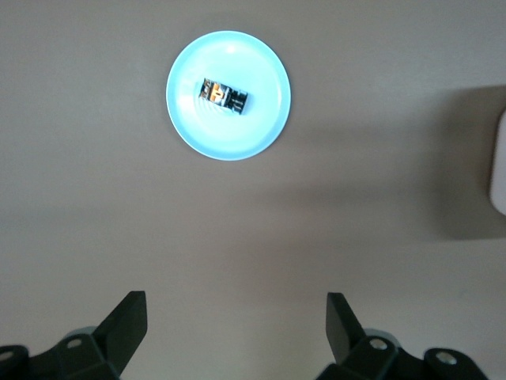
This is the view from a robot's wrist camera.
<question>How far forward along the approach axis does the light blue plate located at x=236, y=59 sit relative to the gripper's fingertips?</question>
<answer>308 millimeters</answer>
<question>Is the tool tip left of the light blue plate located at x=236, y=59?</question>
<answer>no</answer>
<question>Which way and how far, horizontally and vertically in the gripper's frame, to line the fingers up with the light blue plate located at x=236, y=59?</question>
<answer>left: 19 millimeters, up: 233 millimeters</answer>
